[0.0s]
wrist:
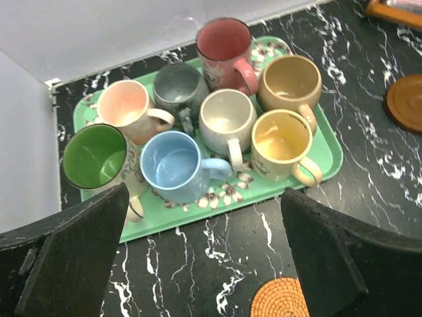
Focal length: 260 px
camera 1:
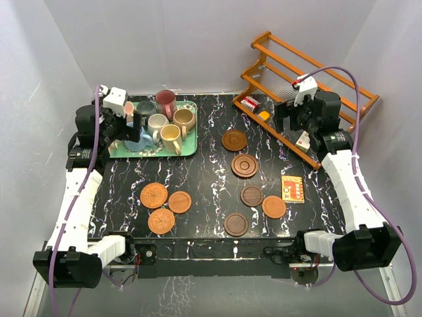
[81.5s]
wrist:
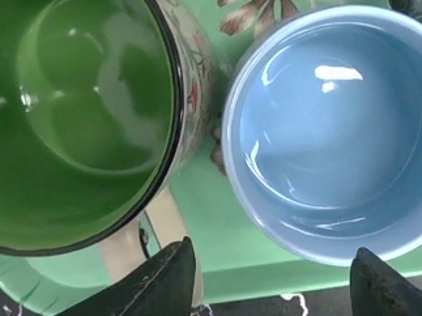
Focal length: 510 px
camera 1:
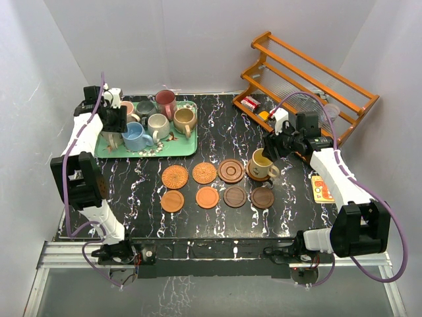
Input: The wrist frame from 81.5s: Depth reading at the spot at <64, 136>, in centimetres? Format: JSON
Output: {"result_cm": 26.5}
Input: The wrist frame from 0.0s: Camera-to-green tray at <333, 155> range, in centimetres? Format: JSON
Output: {"result_cm": 42.8}
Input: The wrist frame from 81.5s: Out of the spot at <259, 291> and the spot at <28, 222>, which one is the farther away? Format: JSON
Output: {"result": "spot at <259, 291>"}
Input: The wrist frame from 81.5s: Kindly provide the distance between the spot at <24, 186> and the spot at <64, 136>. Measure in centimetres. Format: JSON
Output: {"result_cm": 5.6}
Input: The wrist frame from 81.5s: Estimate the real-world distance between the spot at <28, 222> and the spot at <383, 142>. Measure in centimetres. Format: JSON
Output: {"result_cm": 16.1}
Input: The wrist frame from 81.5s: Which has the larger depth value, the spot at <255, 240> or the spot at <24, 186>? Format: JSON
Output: {"result": "spot at <255, 240>"}
